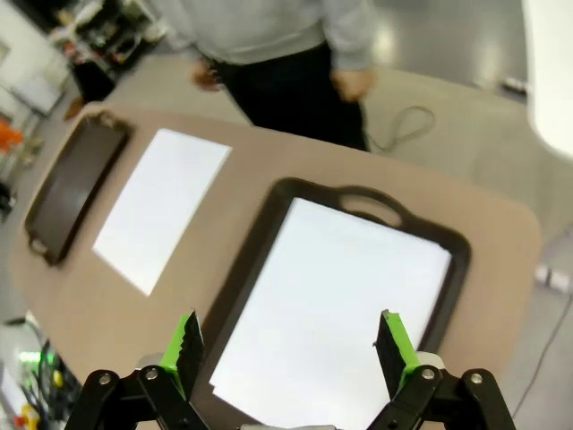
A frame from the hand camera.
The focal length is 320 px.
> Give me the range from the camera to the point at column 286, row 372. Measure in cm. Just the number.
38.3
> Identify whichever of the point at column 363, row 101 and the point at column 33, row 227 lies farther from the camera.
point at column 363, row 101
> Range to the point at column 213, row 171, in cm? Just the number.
54.6
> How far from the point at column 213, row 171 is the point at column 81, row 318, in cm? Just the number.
40.3
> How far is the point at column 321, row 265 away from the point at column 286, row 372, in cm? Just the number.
14.7
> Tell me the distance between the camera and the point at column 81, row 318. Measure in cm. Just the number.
54.2
